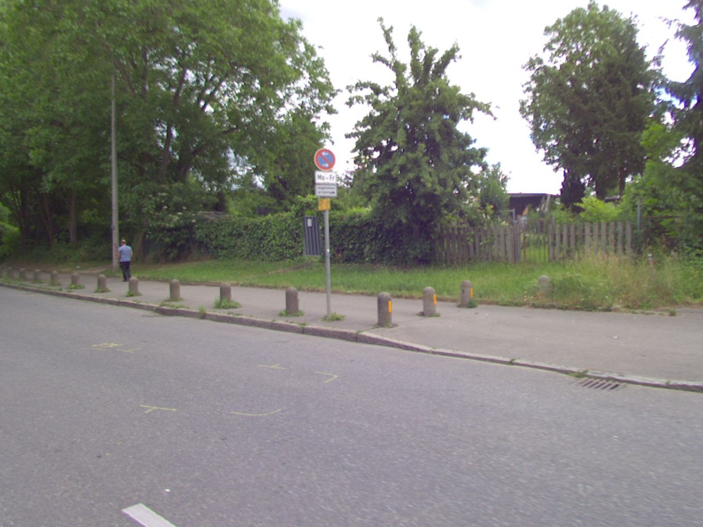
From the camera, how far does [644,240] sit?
15.3 meters

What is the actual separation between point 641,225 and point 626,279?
5.30 meters

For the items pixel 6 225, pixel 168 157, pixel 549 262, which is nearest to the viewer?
pixel 549 262

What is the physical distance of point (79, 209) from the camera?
41.3 meters

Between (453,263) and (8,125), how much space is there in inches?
1056

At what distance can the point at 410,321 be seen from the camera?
10.3 metres

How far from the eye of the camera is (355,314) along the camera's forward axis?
1144cm

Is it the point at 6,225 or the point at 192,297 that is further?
the point at 6,225

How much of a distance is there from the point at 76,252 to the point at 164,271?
1312cm

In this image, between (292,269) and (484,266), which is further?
(292,269)

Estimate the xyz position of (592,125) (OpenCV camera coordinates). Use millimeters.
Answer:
(12733, -7095, 27938)

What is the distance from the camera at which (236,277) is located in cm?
2149

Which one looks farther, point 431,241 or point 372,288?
point 431,241

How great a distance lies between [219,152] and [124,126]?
4961 millimetres

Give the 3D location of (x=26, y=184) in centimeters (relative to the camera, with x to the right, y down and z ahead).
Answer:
(-2284, -546, 3976)

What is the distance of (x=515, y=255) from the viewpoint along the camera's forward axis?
17765 mm

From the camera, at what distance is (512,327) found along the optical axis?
30.2 ft

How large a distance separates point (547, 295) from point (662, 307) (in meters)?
2.14

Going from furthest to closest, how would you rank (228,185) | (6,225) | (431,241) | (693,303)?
(6,225) > (228,185) > (431,241) > (693,303)

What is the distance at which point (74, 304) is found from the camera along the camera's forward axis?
17135 mm

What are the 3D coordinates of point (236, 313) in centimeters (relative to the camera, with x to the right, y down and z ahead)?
(-254, 107, 1239)

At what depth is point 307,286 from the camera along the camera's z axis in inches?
652

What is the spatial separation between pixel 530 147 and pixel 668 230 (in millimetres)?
20926
